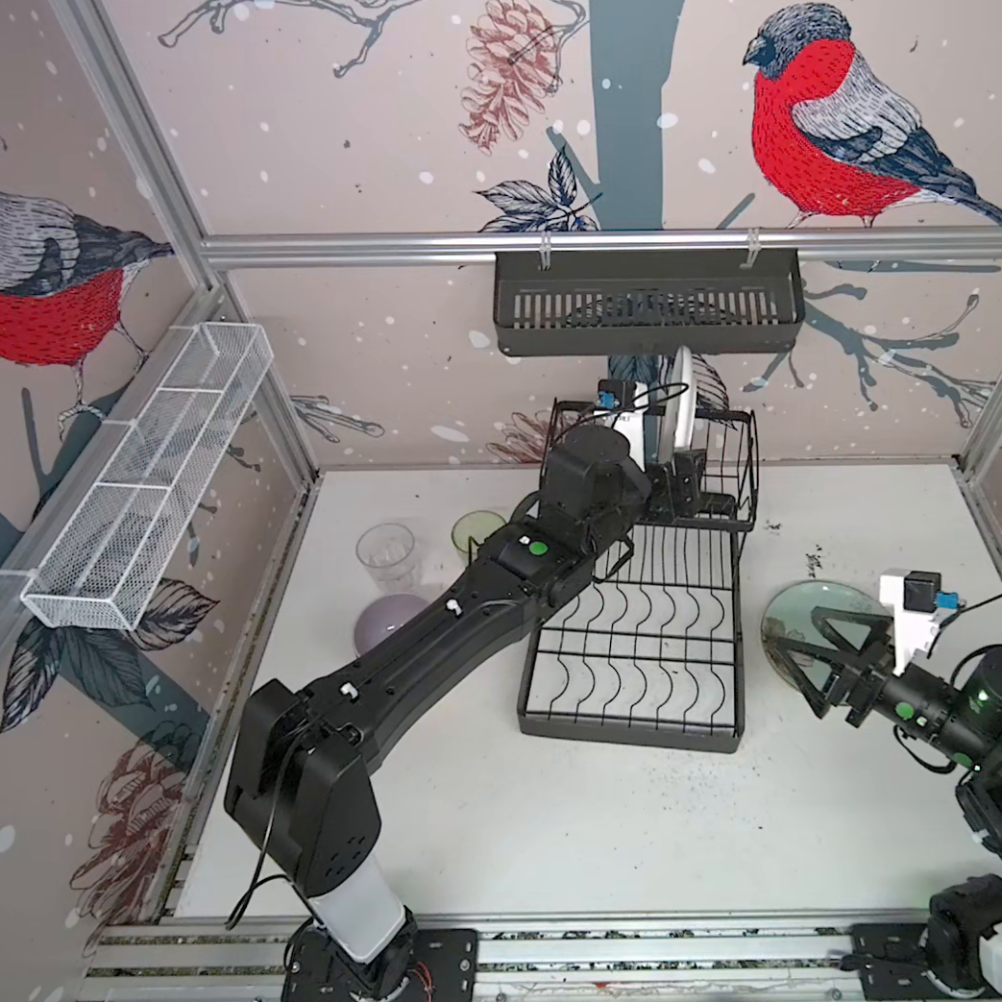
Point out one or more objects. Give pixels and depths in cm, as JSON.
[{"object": "clear glass tumbler", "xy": [386, 551], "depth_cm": 108.1}, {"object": "white wire mesh shelf", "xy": [115, 544], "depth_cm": 73.0}, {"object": "horizontal aluminium frame bar", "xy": [510, 242], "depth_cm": 93.9}, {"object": "aluminium mounting rail", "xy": [527, 964], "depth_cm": 76.3}]
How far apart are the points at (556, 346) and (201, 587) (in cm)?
59.9
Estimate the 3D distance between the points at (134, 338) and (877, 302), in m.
1.000
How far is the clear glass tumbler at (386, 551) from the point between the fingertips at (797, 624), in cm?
65.4
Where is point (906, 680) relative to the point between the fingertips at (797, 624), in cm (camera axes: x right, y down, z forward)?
7.7, 4.0, -7.4
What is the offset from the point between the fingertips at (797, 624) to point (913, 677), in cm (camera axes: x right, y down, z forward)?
8.4, 3.7, -7.3
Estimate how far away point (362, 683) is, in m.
0.476
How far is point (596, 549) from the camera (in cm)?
62.6
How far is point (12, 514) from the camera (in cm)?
67.6
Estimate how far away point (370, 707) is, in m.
0.464
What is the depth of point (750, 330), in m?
0.945
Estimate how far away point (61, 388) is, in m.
0.753
